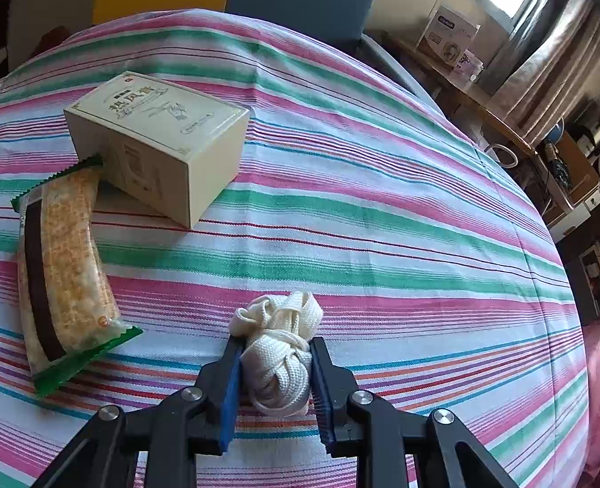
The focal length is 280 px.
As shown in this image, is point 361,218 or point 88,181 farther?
point 361,218

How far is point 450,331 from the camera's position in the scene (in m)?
0.16

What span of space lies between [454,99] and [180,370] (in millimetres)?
800

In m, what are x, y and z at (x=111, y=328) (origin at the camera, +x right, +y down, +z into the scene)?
(-0.071, 0.031, 0.082)

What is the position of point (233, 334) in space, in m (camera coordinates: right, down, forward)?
(-0.029, 0.039, 0.113)

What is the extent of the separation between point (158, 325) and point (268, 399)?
60mm

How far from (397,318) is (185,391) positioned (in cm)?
12.5

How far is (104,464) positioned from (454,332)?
0.656 ft

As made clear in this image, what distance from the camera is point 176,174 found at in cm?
10.9

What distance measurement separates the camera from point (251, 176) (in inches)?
6.82

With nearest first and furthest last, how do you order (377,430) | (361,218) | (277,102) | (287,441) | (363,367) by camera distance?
1. (377,430)
2. (287,441)
3. (363,367)
4. (361,218)
5. (277,102)

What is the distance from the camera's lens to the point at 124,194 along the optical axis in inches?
5.41

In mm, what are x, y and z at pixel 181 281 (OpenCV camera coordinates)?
(-57, 18, 124)

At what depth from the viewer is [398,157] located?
24.5cm

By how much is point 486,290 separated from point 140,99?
0.28m

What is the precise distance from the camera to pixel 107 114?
0.337 feet

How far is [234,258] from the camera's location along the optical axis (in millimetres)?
140

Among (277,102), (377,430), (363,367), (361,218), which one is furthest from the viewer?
(277,102)

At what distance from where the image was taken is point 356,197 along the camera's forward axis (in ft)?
0.63

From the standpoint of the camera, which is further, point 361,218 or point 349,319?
point 361,218

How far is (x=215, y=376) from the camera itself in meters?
0.08

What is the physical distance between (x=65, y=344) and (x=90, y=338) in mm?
12

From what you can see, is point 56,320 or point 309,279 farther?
point 309,279
